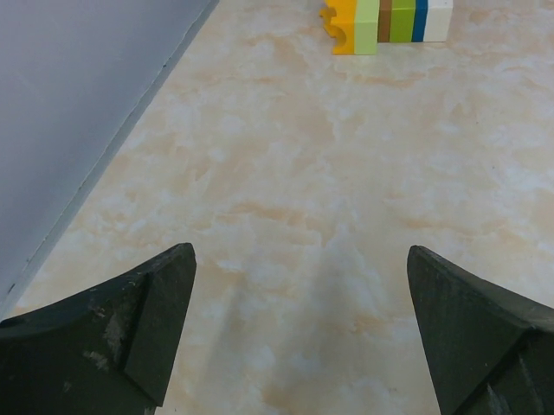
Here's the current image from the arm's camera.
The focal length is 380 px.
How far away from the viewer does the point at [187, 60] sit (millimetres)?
363 millimetres.
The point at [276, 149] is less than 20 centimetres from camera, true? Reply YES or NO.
NO
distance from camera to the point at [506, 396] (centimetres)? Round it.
Roughly 7 centimetres from the viewpoint.
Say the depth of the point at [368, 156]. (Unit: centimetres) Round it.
It's 27 centimetres away.
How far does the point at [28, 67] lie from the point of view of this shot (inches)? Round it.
Roughly 12 inches.
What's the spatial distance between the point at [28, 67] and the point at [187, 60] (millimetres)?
Estimated: 130 millimetres.
